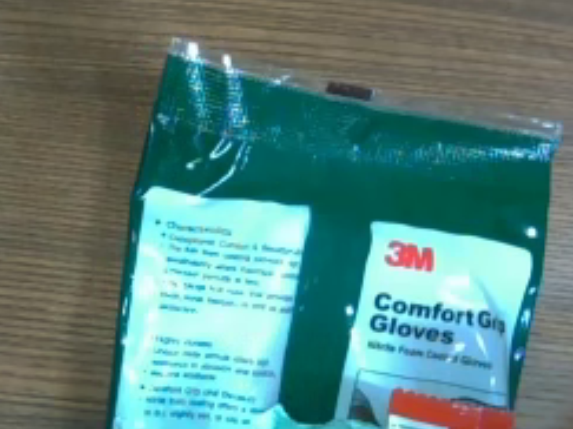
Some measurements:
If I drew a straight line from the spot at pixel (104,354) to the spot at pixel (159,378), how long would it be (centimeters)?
2.3 cm.
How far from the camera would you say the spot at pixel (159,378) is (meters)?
0.225 m.
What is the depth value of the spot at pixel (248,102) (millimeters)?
234 mm.
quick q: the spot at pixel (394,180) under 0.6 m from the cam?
Yes.
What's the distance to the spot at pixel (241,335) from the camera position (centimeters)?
23.5 cm.
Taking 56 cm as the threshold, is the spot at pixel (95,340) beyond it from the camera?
No.
